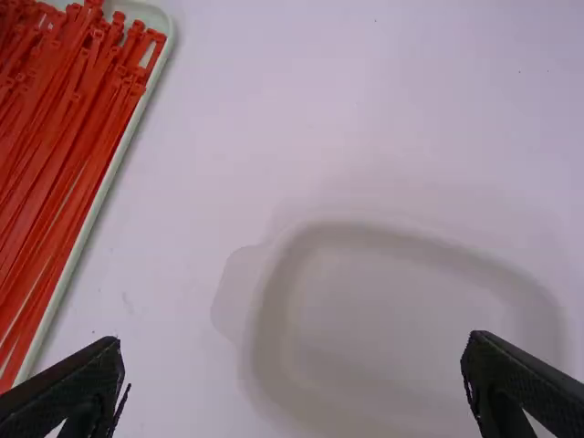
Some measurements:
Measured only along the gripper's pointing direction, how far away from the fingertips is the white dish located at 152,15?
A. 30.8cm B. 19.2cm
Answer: A.
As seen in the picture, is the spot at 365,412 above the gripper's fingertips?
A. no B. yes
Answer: A.
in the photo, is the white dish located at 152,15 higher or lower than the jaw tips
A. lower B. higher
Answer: B.
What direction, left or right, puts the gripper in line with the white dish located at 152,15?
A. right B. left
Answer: B.
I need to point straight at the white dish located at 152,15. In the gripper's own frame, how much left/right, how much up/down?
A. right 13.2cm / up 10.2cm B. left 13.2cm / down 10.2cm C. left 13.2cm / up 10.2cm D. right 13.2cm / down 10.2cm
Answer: C.
